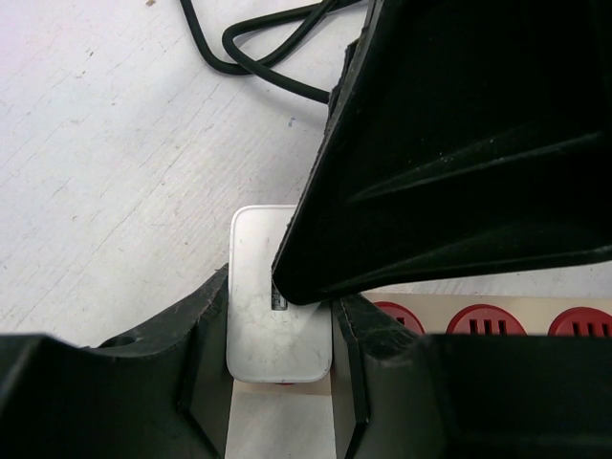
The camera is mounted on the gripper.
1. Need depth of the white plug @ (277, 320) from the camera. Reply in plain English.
It's 4.5 inches away.
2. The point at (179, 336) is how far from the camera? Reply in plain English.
The depth is 3.1 inches.
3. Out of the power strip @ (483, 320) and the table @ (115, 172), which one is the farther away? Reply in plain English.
The more distant is the table.
